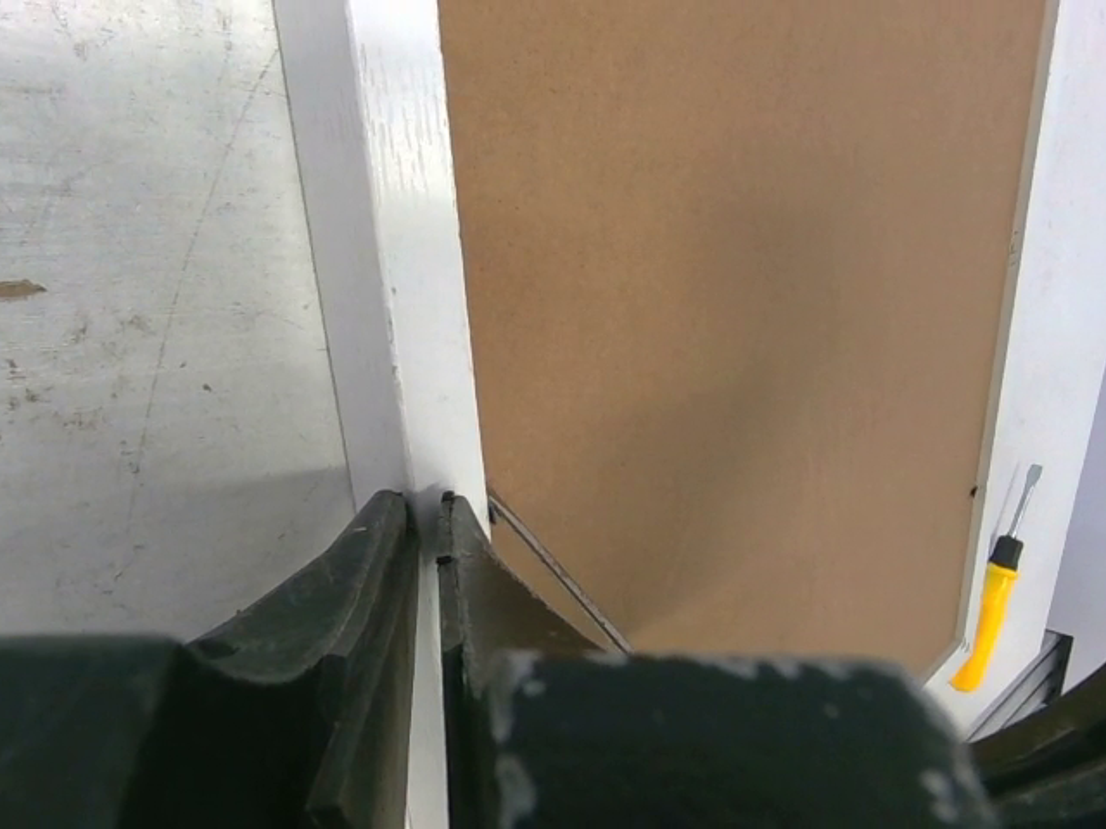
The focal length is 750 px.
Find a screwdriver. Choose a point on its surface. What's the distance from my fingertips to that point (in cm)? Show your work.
Where the fingertips would meet: pixel (424, 509), depth ≈ 14.9 cm
Screwdriver: pixel (1001, 570), depth ≈ 45.9 cm
Ahead = object depth - fingertip depth = 45.9 - 14.9 = 31.0 cm
Right of the fingertips ≈ 34.8 cm
Down from the fingertips ≈ 7.4 cm
Straight-line distance = sqrt(ahead^2 + right^2 + down^2) = sqrt(31.0^2 + 34.8^2 + 7.4^2) = 47.2 cm
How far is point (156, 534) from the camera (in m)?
0.14
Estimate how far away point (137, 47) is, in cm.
12.2
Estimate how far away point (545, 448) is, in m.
0.19
